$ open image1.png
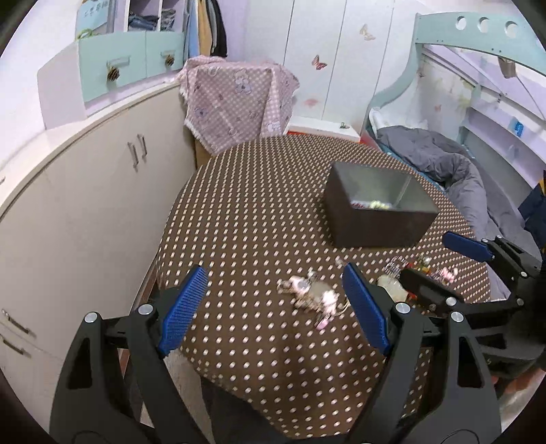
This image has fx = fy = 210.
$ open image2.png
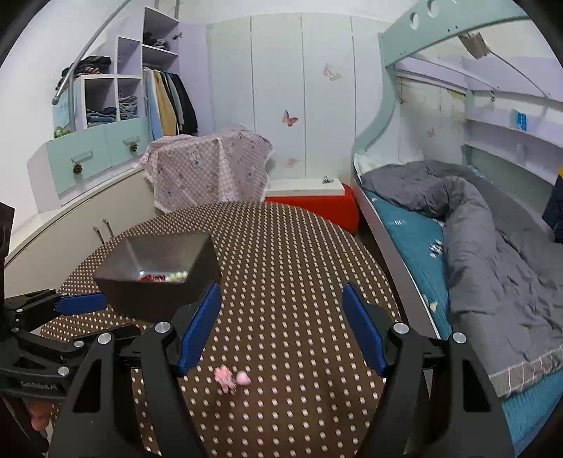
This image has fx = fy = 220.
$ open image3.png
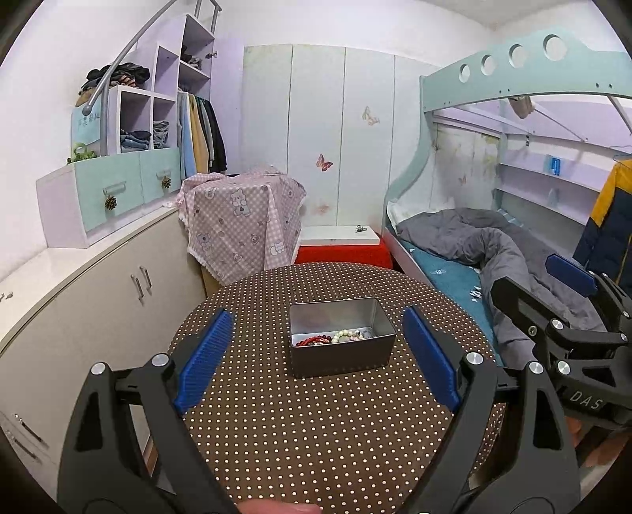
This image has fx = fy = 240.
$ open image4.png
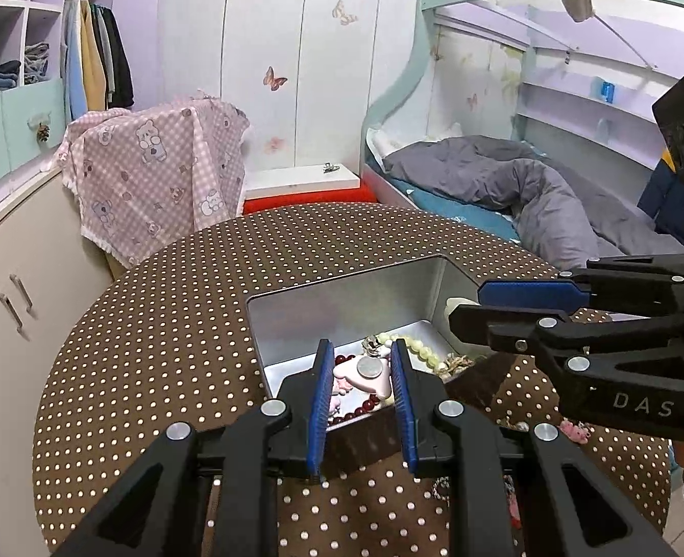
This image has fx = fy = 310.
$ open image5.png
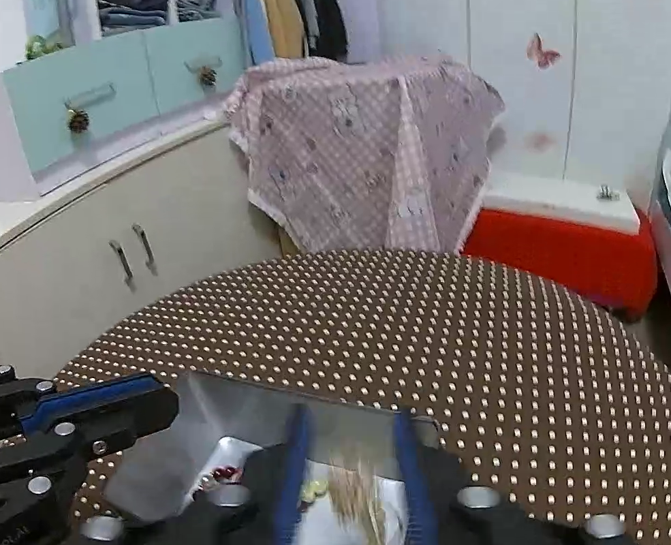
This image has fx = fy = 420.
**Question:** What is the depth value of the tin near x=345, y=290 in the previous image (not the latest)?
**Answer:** 8.0 in.

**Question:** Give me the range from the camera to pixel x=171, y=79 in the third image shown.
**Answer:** 36.6 in.

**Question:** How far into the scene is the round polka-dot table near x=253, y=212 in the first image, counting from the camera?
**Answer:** 11.0 in.

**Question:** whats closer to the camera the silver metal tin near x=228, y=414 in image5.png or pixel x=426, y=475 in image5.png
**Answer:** Pixel x=426, y=475 in image5.png.

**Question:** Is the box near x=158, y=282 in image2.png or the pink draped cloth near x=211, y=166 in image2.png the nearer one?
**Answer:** The box.

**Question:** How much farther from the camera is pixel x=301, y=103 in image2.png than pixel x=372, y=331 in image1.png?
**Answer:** 54.2 in.

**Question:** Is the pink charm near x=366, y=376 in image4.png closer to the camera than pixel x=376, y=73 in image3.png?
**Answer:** Yes.

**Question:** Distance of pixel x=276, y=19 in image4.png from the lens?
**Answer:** 44.6 in.

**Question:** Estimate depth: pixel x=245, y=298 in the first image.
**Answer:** 7.5 in.

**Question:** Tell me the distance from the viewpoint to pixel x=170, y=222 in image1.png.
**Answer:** 9.8 in.

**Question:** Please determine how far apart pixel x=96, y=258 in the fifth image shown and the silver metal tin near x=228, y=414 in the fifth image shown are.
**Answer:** 26.8 in.

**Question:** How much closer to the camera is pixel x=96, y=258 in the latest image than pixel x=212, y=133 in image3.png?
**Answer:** 23.5 in.

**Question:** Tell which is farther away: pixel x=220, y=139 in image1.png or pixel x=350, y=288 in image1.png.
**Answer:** Pixel x=220, y=139 in image1.png.

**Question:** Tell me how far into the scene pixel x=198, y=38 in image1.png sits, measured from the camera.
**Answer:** 32.7 in.

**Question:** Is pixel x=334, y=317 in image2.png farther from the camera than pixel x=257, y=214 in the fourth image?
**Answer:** No.

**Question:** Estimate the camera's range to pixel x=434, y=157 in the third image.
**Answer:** 68.3 in.

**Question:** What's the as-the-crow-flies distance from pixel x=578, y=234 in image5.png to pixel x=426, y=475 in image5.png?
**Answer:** 52.3 in.

